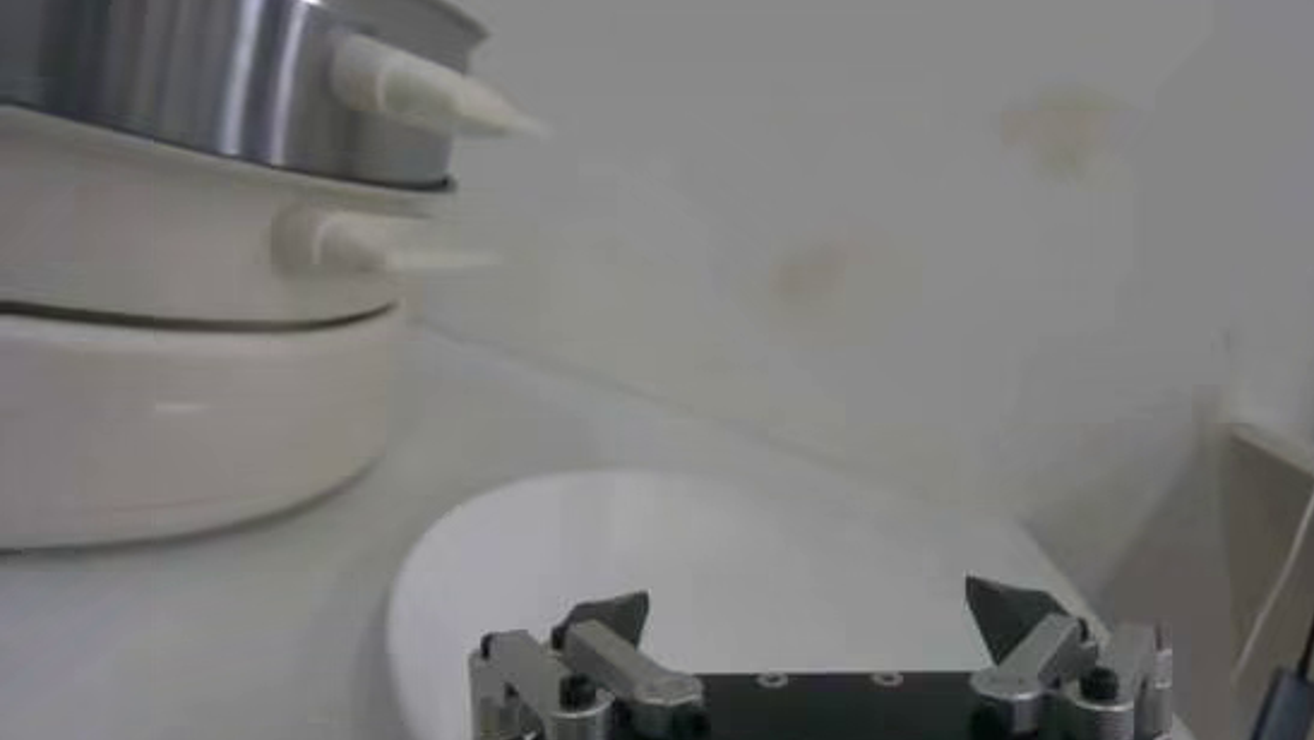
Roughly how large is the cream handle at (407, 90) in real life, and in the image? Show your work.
Physical size ~ 6.7 cm
Opposite edges: (332, 62), (514, 131)
Size in pixels = sqrt((514 - 332)**2 + (131 - 62)**2) = 195 px
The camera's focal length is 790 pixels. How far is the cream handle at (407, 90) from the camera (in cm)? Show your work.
Depth = focal length * physical size / size in pixels = 790 * 6.7 / 195 = 27.1 cm
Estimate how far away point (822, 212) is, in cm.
65.3
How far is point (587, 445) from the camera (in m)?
0.539
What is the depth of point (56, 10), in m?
0.211
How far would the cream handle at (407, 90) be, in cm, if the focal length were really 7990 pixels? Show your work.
Depth = focal length * physical size / size in pixels = 7990 * 6.7 / 195 = 274.5 cm
